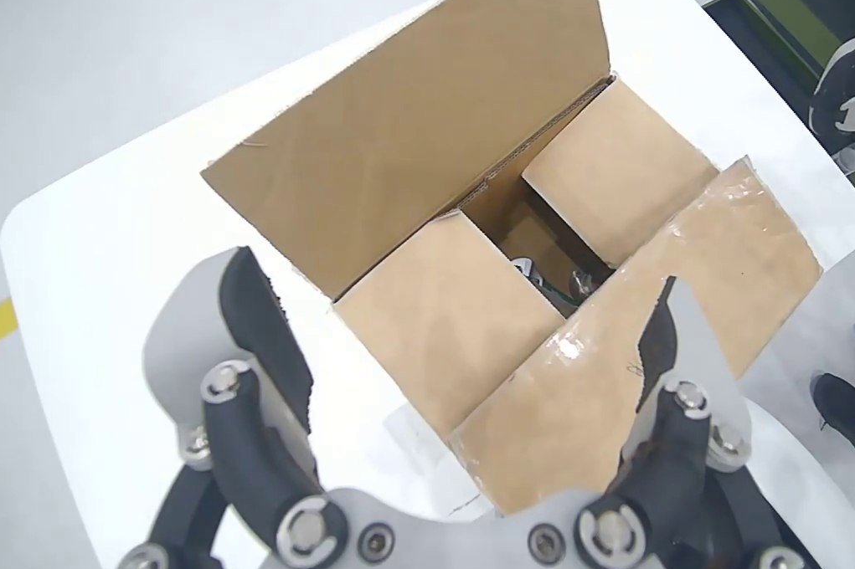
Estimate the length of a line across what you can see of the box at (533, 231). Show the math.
Actual size ≈ 31.0 cm
Edge pixels: (367, 347), (676, 132)
Size in pixels = √((676 - 367)² + (347 - 132)²) = 376 px
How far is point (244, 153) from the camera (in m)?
0.221
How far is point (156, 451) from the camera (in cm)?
40.2
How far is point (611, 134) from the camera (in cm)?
34.7
